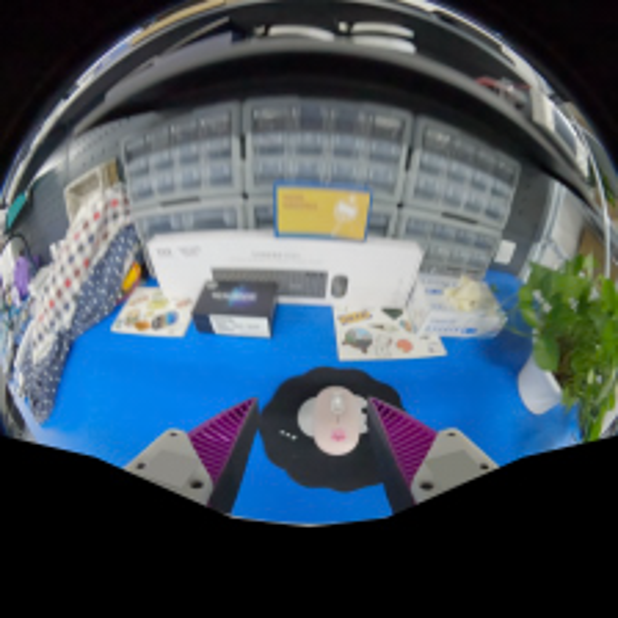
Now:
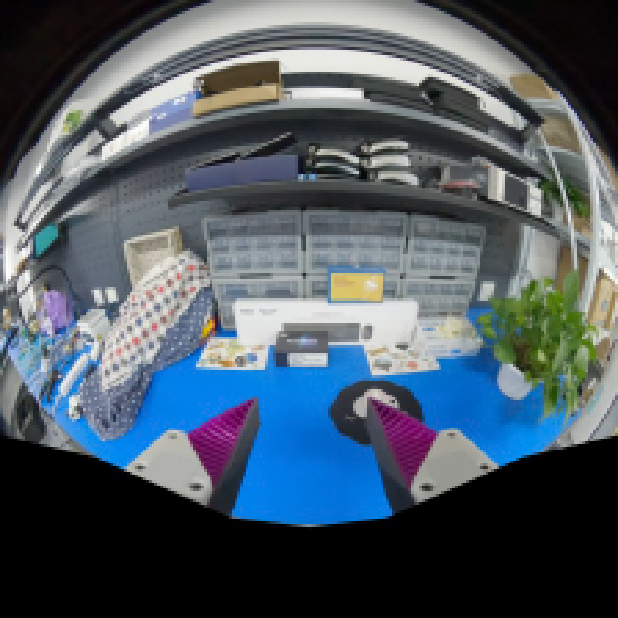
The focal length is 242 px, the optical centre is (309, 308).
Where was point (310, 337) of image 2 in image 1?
[246, 291]
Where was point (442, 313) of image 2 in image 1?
[453, 269]
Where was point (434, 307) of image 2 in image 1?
[442, 259]
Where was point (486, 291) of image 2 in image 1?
[505, 251]
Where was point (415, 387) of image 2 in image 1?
[405, 385]
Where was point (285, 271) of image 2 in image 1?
[217, 192]
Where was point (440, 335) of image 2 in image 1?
[451, 303]
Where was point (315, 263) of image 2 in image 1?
[260, 177]
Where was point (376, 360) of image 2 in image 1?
[349, 332]
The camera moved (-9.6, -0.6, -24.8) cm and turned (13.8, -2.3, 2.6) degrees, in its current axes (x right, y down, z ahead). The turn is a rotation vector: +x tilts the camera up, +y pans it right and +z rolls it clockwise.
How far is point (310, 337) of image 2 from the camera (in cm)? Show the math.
Same point in image 1: (246, 291)
Lens distortion: small
With the camera's turn undone = (246, 291) rotated by (-13.8, 2.3, -2.6) degrees = (256, 352)
Parallax in x = 256 - 310 = -54 px
Pixels from centre = 256 - 309 = -53 px
Depth = (focal length * move right - pixels from centre * move ahead) / parallax = (242 * (-9.6) - (-53) * (-24.8)) / (-54) = (-2323.2 - 1314.4) / (-54) = -3637.6 / (-54) = 67.4 cm
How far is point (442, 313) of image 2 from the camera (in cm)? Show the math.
Same point in image 1: (453, 269)
Lens distortion: too large to triangulate
Estimated depth ≈ 74.0 cm
